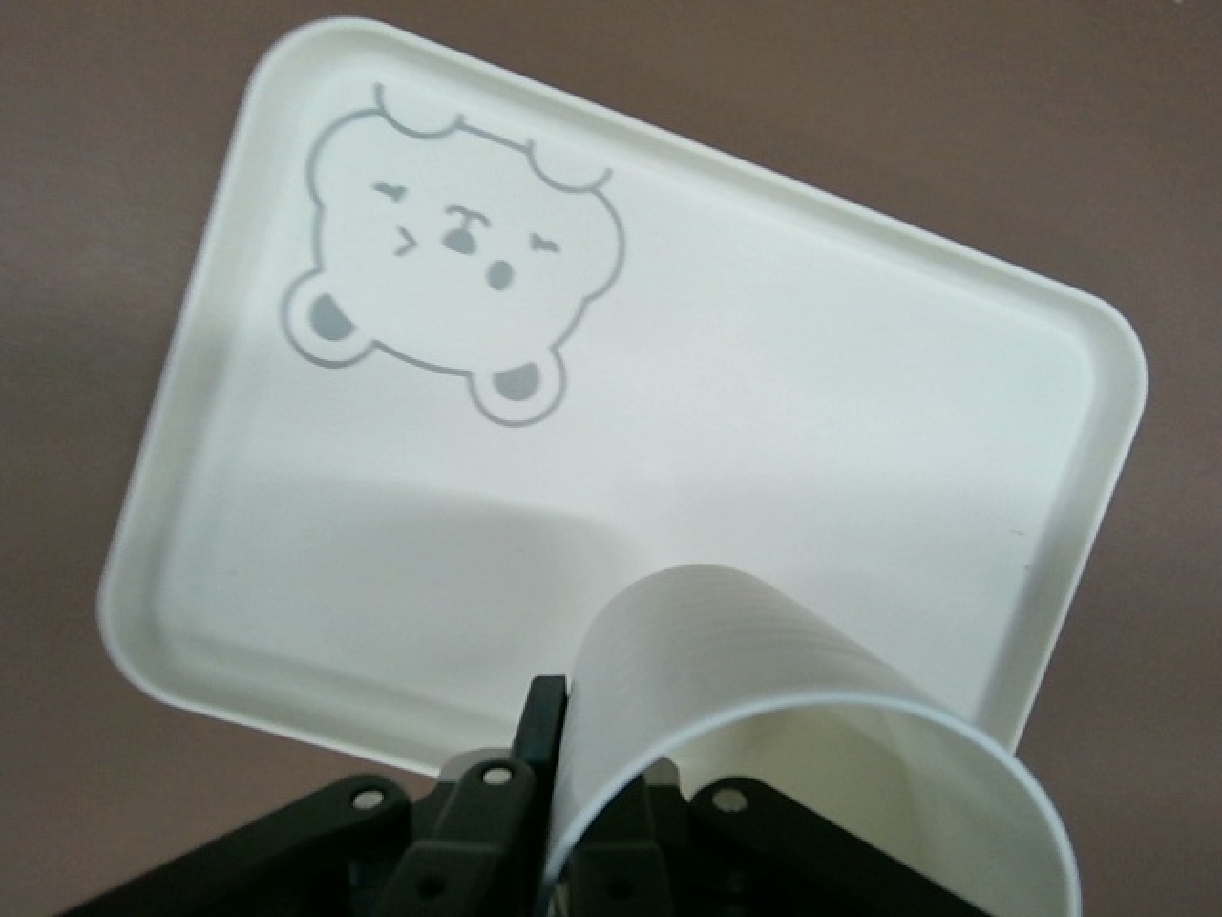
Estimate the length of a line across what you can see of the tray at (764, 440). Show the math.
Physical span ≈ 30.8 cm
Edges: (176, 334), (1069, 600)
Span in pixels = sqrt((1069 - 176)^2 + (600 - 334)^2) = 932 px
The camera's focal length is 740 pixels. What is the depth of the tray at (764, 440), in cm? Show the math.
Depth = focal length * physical span / span in pixels = 740 * 30.8 / 932 = 24.5 cm
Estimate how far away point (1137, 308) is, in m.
0.26
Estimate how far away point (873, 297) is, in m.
0.25
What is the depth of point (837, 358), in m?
0.25
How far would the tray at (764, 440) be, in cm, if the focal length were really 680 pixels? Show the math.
Depth = focal length * physical span / span in pixels = 680 * 30.8 / 932 = 22.5 cm
